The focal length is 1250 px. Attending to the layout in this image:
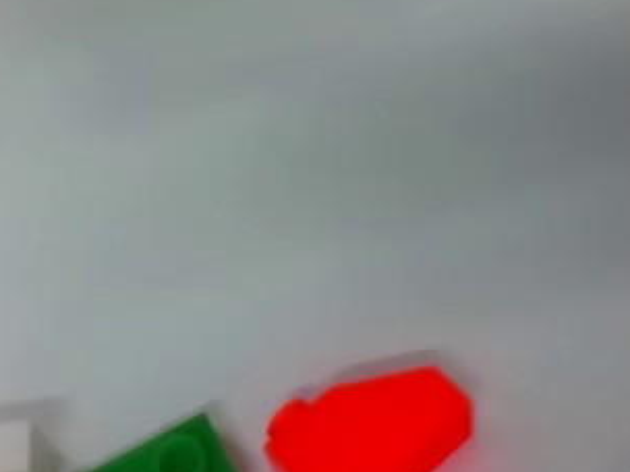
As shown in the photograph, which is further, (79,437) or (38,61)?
(38,61)

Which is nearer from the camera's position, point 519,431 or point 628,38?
point 519,431

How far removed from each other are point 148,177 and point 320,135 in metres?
0.036

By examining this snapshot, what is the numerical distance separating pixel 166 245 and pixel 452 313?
5.7cm

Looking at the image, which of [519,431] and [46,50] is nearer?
[519,431]

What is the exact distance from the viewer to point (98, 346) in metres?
0.237

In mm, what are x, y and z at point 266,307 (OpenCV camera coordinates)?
(-9, 14, 238)

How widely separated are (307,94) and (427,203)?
3.7 centimetres

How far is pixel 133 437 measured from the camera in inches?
8.97

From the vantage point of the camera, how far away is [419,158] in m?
0.250

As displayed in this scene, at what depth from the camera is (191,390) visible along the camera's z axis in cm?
23.1

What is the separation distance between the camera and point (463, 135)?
9.91 inches

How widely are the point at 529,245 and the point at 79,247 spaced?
8.8 cm

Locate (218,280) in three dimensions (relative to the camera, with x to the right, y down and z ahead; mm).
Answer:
(-19, 9, 242)

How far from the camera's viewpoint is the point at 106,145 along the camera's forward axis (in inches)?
10.24

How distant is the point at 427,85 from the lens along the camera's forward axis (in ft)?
0.849

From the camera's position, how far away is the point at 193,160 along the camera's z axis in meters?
0.256

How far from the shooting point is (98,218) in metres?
0.251

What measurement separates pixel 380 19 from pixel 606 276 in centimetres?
7.5

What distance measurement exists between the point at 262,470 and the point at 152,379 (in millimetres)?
27

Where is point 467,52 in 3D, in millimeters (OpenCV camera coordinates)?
(32, -38, 262)
